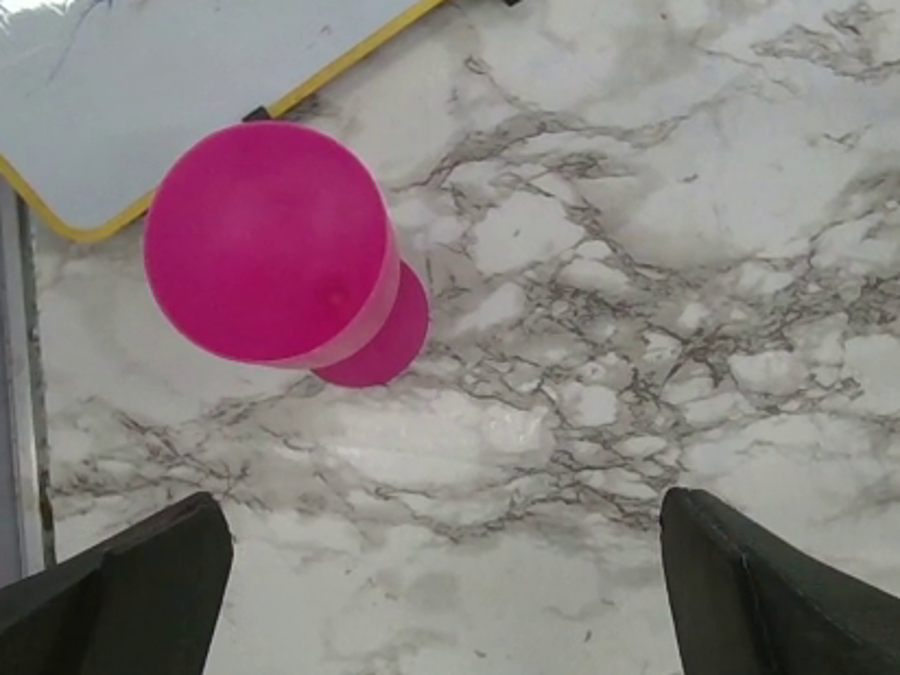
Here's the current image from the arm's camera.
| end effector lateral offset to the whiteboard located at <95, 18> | Left: 17.1 cm. |
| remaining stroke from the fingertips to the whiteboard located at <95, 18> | 30.9 cm. |
